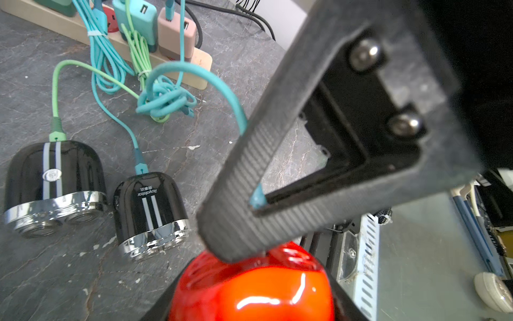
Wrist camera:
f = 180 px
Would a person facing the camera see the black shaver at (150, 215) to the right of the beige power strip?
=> no
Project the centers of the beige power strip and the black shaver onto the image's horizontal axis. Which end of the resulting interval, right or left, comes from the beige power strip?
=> left
